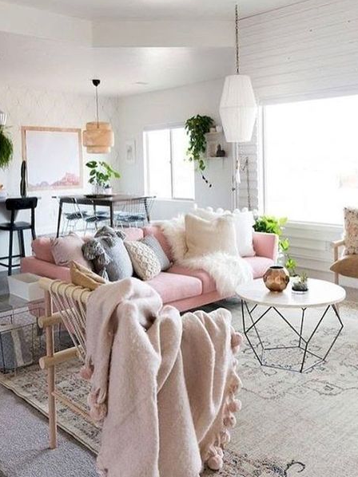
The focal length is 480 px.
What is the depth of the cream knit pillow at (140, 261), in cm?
385.9
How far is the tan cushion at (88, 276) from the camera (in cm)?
214.1
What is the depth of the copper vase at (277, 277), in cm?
330.5
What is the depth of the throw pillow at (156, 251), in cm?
416.0
